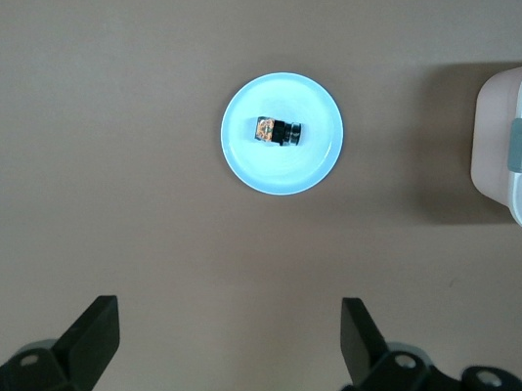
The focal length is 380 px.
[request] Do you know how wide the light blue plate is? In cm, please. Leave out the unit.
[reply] 18.5
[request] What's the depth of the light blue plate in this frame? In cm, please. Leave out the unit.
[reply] 59.8
